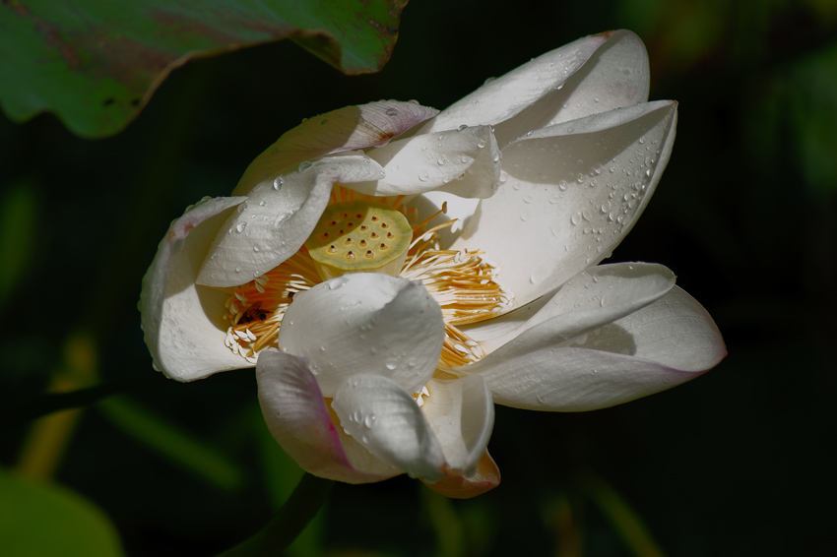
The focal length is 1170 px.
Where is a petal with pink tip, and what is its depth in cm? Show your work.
Position in the image: (309, 422)
Opposite edges: (259, 356), (359, 482)
Size in pixels = √((359 − 259)² + (482 − 356)²) = 161 px
True size ≈ 4.4 cm
Depth = focal length × true size ÷ size in pixels = 1170 × 4.4 ÷ 161 = 32.0 cm
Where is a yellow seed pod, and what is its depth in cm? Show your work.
Position in the image: (359, 239)
Opposite edges: (305, 245), (412, 234)
Size in pixels = √((412 − 305)² + (245 − 234)²) = 108 px
True size ≈ 3.5 cm
Depth = focal length × true size ÷ size in pixels = 1170 × 3.5 ÷ 108 = 37.9 cm
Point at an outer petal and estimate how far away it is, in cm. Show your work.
Position in the image: (607, 360)
Opposite edges: (457, 370), (719, 333)
Size in pixels = √((719 − 457)² + (370 − 333)²) = 265 px
True size ≈ 7.8 cm
Depth = focal length × true size ÷ size in pixels = 1170 × 7.8 ÷ 265 = 34.4 cm
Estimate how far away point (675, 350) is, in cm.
36.5
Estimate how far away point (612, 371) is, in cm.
34.1
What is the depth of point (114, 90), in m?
0.303
